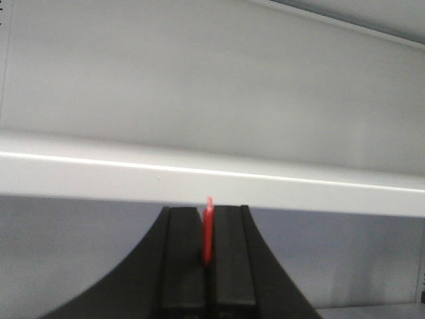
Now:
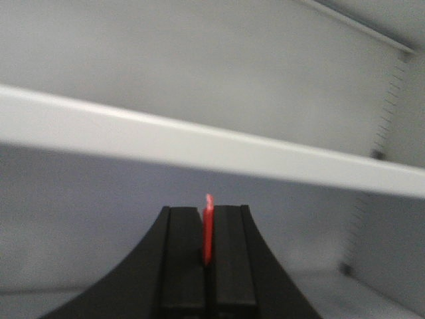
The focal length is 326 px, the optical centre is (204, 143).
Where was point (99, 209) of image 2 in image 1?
hidden
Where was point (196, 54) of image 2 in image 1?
[244, 90]
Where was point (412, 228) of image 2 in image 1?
out of view
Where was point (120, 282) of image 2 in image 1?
on the gripper
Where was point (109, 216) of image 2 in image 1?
hidden
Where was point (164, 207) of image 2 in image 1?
on the gripper
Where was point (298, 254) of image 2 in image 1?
[367, 280]
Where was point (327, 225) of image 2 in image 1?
[396, 248]
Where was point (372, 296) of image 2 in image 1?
out of view
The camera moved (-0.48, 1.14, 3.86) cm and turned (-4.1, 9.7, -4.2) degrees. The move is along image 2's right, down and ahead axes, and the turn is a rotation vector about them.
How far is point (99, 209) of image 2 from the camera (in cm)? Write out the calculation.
Same point in image 1: hidden, so can't triangulate
Depth by eye ≈ 47.3 cm
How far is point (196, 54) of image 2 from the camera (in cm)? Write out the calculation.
Same point in image 1: (244, 90)
Lens distortion: small
Without the rotation = (244, 90) rotated by (4.1, -9.7, 4.2) degrees = (193, 67)
Parallax in y = 67 - 54 = 13 px
Pixels from centre = 67 - 143 = -76 px
Depth = (focal length × move down - pixels from centre × move ahead) / parallax = (326 × 1.14 - (-76) × 3.86) / 13 = (371.64 - (-293.36)) / 13 = 665 / 13 = 51.2 cm
